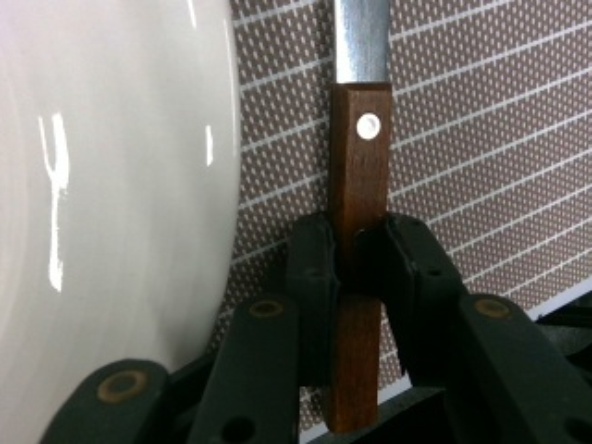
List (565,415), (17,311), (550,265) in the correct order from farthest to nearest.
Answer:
(550,265)
(17,311)
(565,415)

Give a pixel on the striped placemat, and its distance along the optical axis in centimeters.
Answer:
(505, 139), 11.2 centimeters

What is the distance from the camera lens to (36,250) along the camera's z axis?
0.06 metres

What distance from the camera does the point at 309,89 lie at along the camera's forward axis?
93 mm

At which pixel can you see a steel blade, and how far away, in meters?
[359, 37], 0.078 meters

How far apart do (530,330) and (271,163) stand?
65mm

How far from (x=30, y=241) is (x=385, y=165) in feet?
0.21

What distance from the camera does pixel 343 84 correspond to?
79mm

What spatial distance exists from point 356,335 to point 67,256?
0.204 feet

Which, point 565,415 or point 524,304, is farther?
point 524,304

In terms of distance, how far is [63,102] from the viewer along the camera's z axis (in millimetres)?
57

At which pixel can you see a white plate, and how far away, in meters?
[69,185], 0.060 meters

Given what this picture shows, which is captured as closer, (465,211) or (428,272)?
(428,272)

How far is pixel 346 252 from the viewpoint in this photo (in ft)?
0.29

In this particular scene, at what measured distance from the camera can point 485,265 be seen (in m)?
0.12

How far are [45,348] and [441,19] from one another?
4.20 inches

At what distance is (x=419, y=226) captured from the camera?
0.09 m

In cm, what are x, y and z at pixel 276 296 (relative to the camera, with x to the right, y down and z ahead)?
(-0.3, 1.3, 7.0)

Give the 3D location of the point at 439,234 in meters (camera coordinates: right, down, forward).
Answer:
(0.043, 0.004, 0.117)

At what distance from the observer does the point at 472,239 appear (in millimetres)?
120

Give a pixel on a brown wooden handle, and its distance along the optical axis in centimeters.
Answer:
(359, 185), 8.4 centimeters
